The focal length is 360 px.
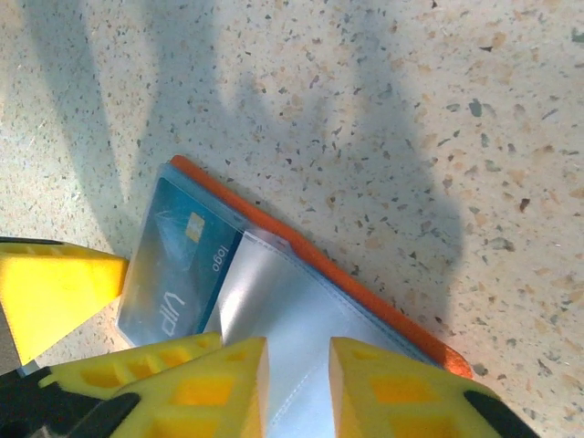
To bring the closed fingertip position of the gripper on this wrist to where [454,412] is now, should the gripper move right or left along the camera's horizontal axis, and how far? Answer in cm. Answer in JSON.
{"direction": "right", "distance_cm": 2.5}

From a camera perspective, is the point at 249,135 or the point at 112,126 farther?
the point at 112,126

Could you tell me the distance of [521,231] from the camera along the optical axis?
3.73 inches

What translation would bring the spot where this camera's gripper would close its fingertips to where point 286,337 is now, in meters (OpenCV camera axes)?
(-0.004, 0.005, 0.031)

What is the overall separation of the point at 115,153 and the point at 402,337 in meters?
0.174

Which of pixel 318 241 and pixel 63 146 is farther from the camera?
pixel 63 146

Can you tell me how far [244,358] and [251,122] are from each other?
95 millimetres

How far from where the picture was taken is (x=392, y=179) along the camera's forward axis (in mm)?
113

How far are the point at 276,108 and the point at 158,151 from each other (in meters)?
0.073

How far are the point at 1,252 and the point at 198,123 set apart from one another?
0.317 feet

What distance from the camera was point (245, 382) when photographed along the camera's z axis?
0.221 ft

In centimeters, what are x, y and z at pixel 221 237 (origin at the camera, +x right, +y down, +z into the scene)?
(-2.8, 0.6, 13.9)

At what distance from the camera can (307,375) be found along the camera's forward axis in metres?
0.121

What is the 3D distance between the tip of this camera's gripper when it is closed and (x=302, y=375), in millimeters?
34

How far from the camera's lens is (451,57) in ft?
0.335

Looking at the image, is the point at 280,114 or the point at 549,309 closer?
the point at 549,309

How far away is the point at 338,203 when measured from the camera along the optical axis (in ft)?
0.405

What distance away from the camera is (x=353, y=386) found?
0.065m

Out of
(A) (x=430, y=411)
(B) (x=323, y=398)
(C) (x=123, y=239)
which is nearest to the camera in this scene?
(A) (x=430, y=411)

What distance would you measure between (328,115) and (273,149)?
0.085 ft

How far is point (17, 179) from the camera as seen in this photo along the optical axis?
0.267 metres

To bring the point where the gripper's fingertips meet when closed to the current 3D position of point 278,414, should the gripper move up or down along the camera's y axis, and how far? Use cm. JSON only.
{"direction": "down", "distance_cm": 3.5}

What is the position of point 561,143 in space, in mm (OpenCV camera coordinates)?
(68, -20, 89)

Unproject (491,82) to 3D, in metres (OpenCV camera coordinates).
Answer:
(0.054, -0.038, 0.097)

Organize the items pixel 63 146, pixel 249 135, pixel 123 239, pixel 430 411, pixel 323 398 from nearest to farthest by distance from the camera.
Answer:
1. pixel 430 411
2. pixel 323 398
3. pixel 249 135
4. pixel 123 239
5. pixel 63 146

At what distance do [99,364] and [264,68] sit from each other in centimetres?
11.5

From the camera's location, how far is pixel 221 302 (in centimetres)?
14.1
